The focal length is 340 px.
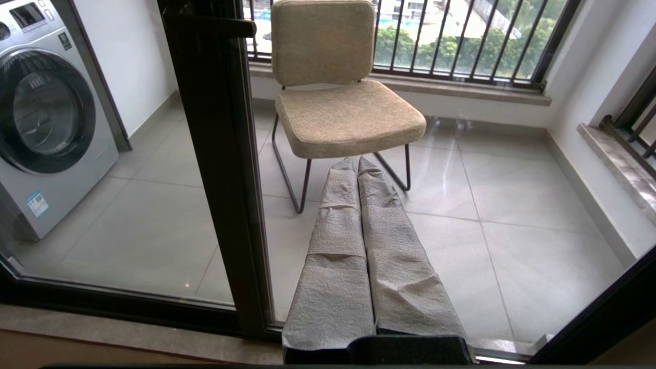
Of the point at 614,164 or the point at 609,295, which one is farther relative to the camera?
the point at 614,164

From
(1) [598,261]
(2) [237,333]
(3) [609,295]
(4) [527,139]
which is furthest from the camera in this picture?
(4) [527,139]

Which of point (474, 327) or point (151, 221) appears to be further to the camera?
point (151, 221)

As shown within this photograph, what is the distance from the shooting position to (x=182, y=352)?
109.0cm

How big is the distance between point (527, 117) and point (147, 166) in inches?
85.88

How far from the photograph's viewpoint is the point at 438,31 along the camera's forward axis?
1.926 m

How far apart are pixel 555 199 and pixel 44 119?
2321 millimetres

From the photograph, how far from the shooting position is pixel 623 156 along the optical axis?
1492 millimetres

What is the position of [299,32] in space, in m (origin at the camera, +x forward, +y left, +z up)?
(1.574, 0.129, 0.698)

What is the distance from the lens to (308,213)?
62.48 inches

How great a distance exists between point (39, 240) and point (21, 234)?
9.4 cm

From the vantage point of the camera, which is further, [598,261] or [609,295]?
[598,261]

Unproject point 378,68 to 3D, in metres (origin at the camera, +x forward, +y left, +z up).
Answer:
(2.115, -0.315, 0.715)

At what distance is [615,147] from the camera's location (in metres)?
1.547

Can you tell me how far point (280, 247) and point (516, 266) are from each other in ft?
3.297

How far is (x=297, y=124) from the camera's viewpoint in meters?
1.429

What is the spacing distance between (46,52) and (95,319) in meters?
1.018

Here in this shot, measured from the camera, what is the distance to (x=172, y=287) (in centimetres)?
129.0

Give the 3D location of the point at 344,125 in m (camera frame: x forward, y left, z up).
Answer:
(1.468, -0.071, 0.246)

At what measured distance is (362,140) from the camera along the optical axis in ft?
4.629

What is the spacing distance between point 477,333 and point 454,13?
5.281 feet

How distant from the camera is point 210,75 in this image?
1.696 ft

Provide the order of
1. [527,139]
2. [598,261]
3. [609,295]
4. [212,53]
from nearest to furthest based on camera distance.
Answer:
[212,53], [609,295], [598,261], [527,139]
